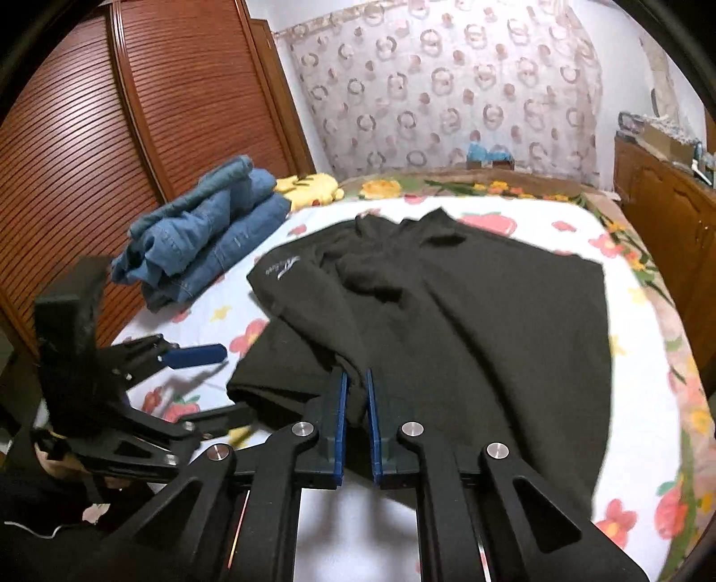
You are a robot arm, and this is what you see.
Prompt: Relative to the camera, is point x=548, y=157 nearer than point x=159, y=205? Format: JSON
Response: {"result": false}

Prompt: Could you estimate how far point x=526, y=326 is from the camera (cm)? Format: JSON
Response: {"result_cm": 17.4}

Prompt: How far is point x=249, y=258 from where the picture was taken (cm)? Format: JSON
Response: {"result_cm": 41.0}

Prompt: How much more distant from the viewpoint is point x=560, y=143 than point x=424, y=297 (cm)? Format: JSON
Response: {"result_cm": 102.3}

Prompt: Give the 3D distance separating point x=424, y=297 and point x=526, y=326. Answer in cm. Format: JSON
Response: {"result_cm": 8.1}

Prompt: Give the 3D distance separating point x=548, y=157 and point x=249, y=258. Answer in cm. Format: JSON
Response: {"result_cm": 198.8}

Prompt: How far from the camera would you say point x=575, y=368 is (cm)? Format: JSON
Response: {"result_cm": 13.8}

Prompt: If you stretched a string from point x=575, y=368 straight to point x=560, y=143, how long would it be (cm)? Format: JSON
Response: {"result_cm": 200.5}

